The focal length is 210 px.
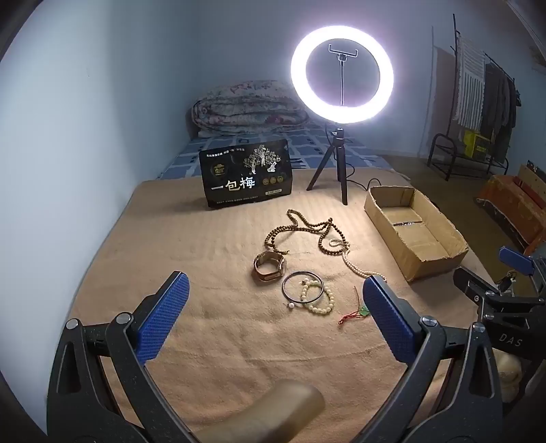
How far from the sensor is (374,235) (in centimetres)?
44.8

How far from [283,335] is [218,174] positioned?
39.9 cm

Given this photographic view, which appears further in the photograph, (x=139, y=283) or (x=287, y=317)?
(x=139, y=283)

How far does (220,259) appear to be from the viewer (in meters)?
0.403

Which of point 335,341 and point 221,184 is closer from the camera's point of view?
point 335,341

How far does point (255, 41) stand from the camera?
1197mm

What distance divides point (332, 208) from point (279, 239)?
0.182 metres

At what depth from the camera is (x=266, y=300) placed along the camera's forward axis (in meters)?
0.327

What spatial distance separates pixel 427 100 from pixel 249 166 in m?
2.221

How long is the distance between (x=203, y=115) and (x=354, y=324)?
1241 mm

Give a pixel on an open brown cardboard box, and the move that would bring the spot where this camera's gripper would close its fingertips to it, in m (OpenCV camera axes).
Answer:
[440,253], offset (0.385, 0.055, 0.237)

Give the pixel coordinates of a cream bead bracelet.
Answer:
(325, 301)

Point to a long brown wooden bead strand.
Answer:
[300,228]

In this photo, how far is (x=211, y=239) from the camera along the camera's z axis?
0.452 m

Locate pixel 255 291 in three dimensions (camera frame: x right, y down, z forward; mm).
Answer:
(-30, 131, 343)

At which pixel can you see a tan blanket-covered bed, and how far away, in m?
(204,272), 0.375 m

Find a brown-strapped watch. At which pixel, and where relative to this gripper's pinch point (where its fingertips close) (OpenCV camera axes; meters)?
[268,267], offset (-0.008, 0.063, 0.256)

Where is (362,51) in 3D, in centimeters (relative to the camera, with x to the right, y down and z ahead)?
(21.6, -39.4, 35.9)

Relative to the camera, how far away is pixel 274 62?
4.321 ft

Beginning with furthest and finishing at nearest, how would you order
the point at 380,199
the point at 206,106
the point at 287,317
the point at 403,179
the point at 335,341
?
the point at 206,106 → the point at 403,179 → the point at 380,199 → the point at 287,317 → the point at 335,341

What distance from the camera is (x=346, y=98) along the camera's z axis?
1.481 ft

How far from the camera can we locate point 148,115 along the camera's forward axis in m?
0.672

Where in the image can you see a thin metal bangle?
[301, 287]
